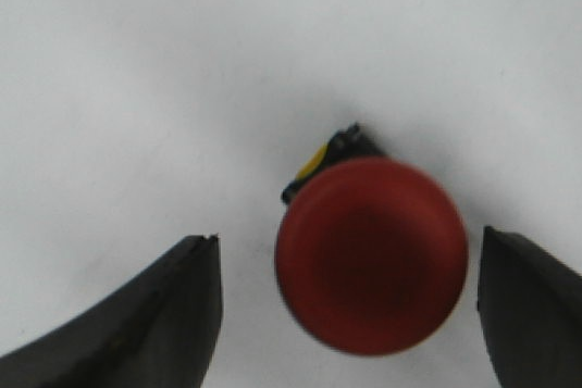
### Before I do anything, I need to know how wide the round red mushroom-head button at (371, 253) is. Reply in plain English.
Probably around 0.038 m.

